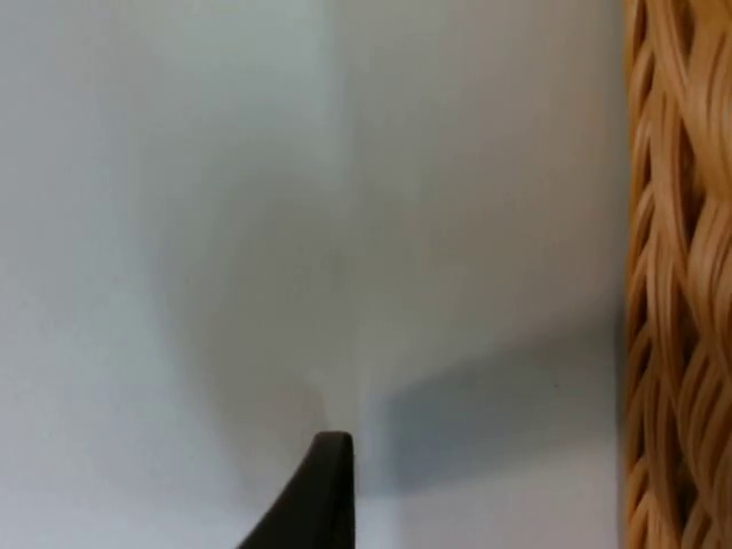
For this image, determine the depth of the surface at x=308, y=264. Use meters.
0.118 m
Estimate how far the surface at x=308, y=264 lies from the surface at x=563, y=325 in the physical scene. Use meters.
0.050 m
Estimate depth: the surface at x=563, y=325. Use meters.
0.132 m
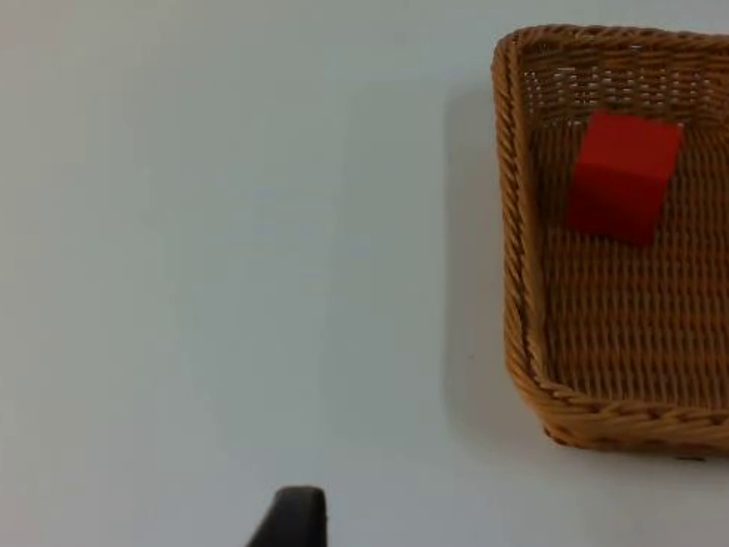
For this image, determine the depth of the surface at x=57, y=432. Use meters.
0.447 m
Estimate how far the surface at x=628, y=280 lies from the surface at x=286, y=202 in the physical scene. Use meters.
0.207 m
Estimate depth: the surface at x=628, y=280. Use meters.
0.509 m
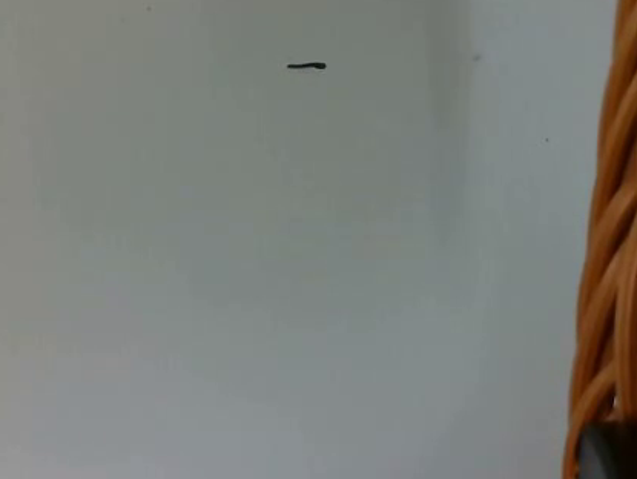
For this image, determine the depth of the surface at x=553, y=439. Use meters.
0.408 m
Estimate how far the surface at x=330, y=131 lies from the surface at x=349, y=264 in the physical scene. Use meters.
0.051 m
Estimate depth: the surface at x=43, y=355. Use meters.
0.309 m
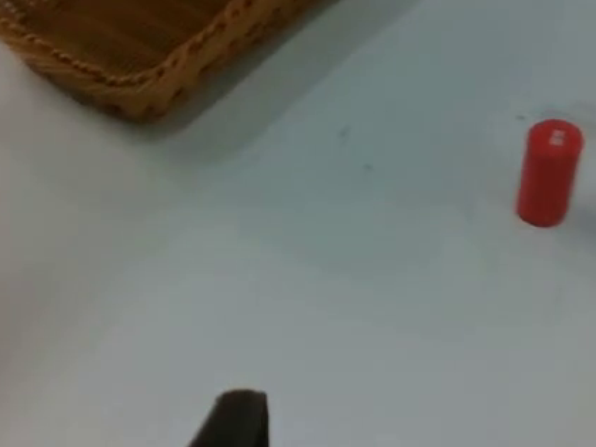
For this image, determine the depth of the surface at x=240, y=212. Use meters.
0.513 m
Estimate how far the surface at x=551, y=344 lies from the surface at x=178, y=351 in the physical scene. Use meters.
0.192 m
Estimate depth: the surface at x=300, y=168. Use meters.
0.533 m
